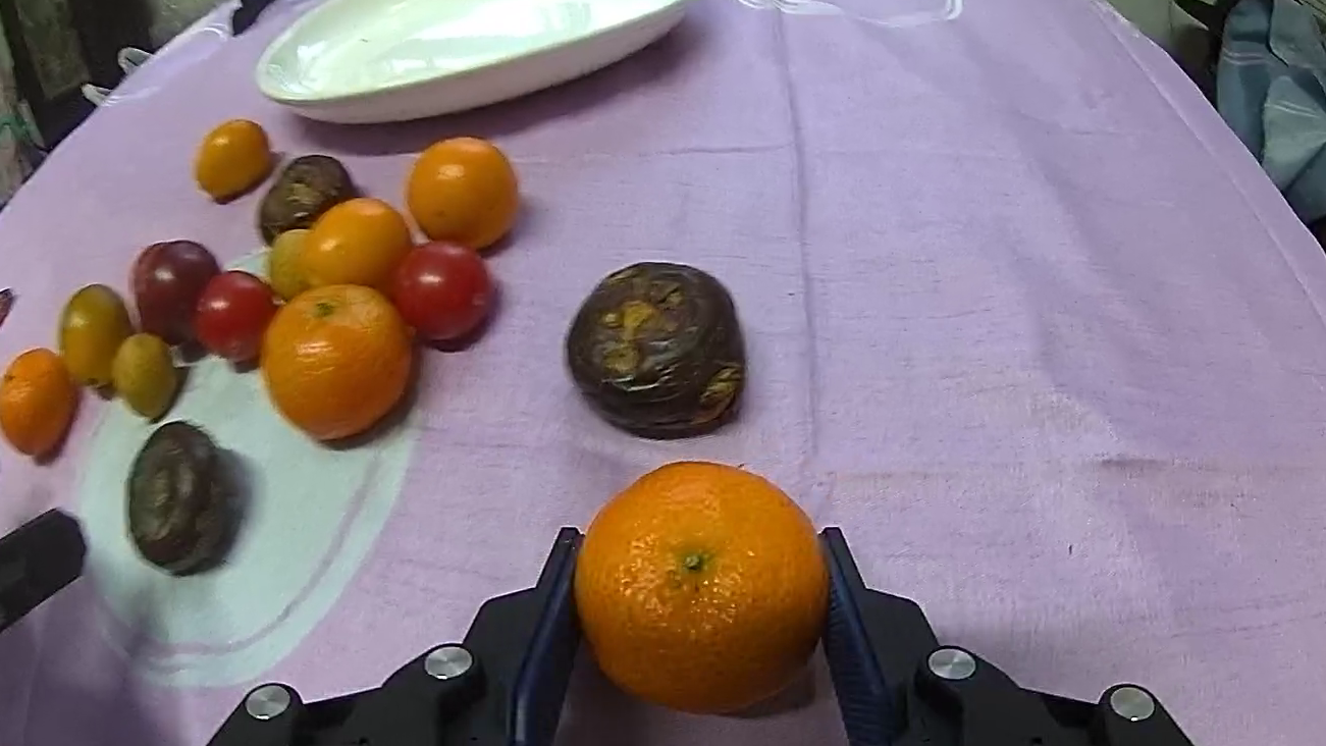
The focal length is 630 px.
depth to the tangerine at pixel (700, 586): 9.0 cm
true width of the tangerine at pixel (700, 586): 4.2 cm
